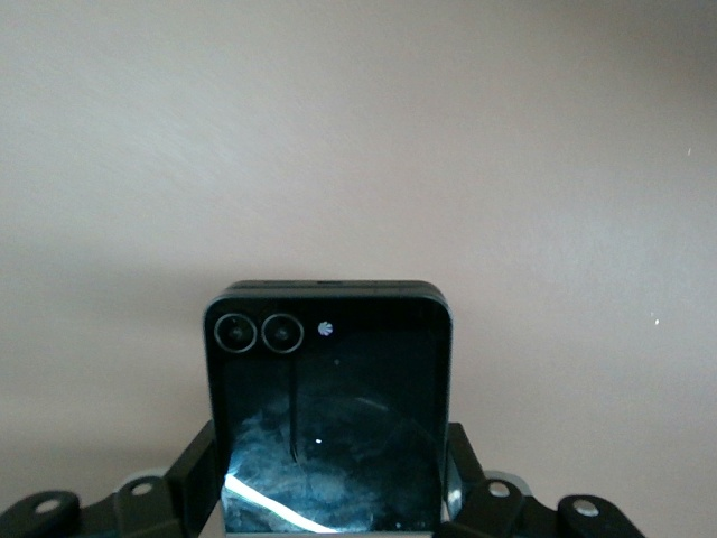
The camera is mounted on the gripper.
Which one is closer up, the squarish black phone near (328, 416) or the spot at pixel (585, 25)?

squarish black phone near (328, 416)

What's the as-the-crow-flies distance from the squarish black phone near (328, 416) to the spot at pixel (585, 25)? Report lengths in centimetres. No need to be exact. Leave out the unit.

31

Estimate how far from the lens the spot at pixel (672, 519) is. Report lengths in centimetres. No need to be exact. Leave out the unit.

37

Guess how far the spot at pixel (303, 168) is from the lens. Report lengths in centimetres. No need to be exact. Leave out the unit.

26

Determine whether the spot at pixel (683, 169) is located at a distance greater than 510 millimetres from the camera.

no

